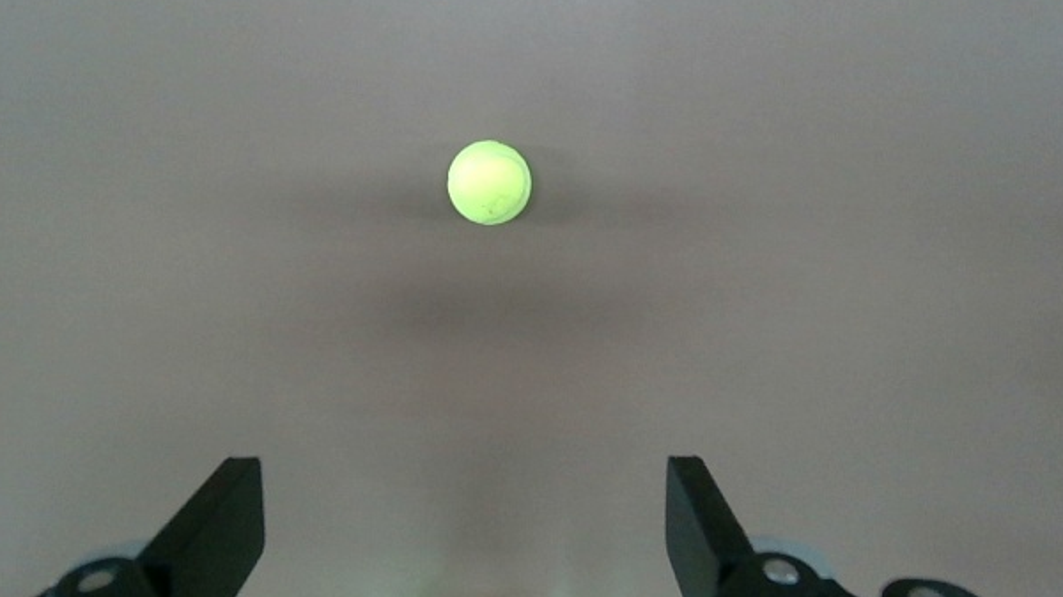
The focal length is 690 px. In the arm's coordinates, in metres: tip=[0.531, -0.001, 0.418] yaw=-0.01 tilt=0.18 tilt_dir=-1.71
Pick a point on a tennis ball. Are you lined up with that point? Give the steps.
Tennis ball: pixel (491, 181)
Going straight down, the gripper lands at: (507, 163)
Gap right in the picture ≈ -0.012 m
Gap up in the picture ≈ -0.011 m
Picture right, in the arm's axes = (cos(yaw), sin(yaw)) = (cos(-0.01), sin(-0.01)) = (1.000, -0.010)
Picture up, in the arm's axes = (-sin(yaw), cos(yaw)) = (0.010, 1.000)
Move = gap right × picture right + gap up × picture up = -0.012 × (1.000, -0.010) + (-0.011) × (0.010, 1.000) = (-0.012, -0.011) m
Target = tip + move = (0.531, -0.001) + (-0.012, -0.011) = (0.519, -0.012) m
Distance to move = √((-0.012)² + (-0.011)²) = 0.016 m
Lined up (within 0.02 m)? 0.016 < 0.02, so yes
